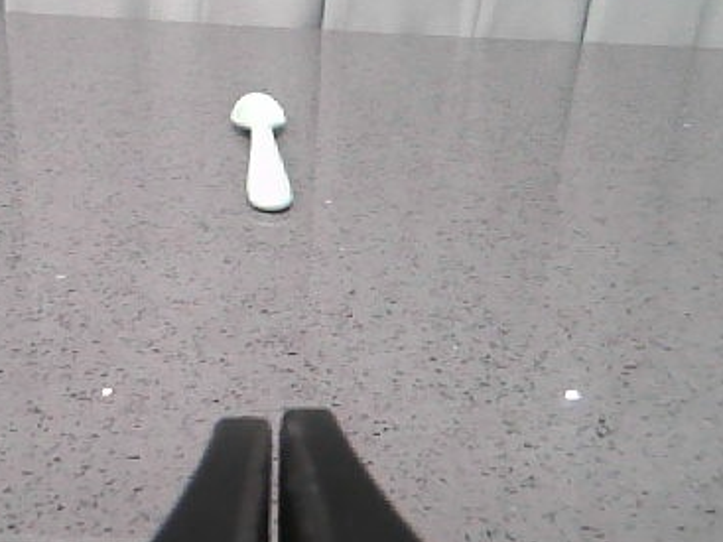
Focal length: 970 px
Point to the spoon, then give the depth in cm. (x=264, y=154), 52.3 cm
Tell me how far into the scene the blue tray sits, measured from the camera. I don't see a blue tray.
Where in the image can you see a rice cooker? No rice cooker in view, so I can't say.
